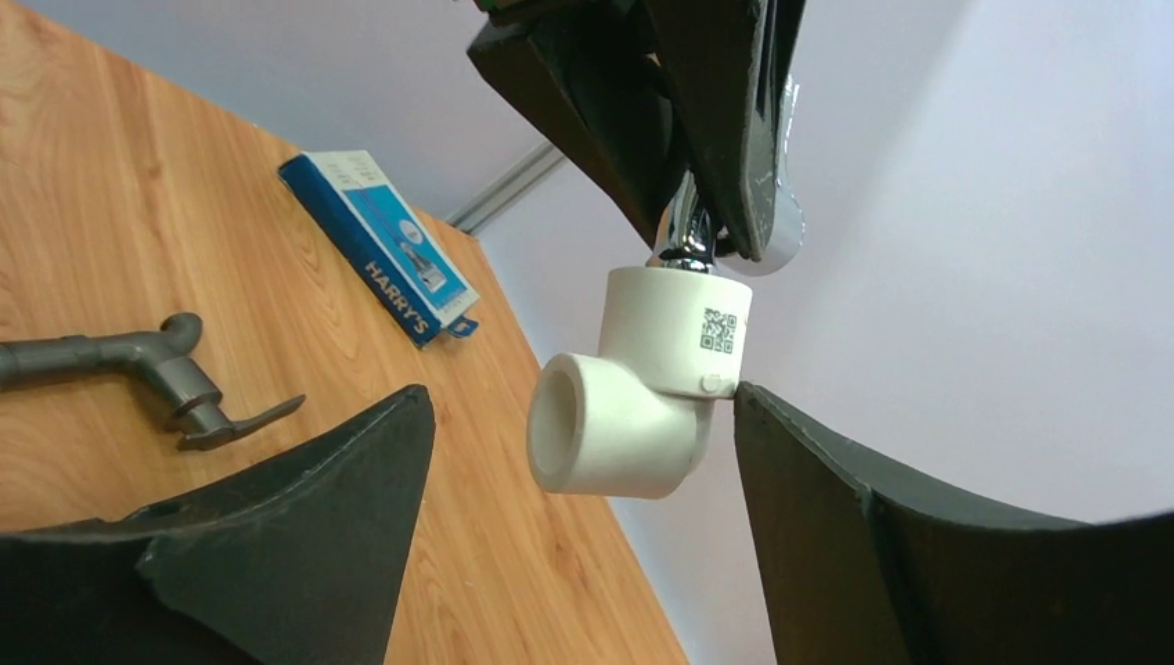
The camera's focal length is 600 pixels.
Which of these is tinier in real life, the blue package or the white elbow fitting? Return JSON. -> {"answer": "white elbow fitting"}
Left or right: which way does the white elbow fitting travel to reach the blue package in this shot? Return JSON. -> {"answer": "left"}
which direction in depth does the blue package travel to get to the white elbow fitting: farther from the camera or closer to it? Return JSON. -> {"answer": "closer"}
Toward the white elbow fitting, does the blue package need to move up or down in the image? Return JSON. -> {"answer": "down"}
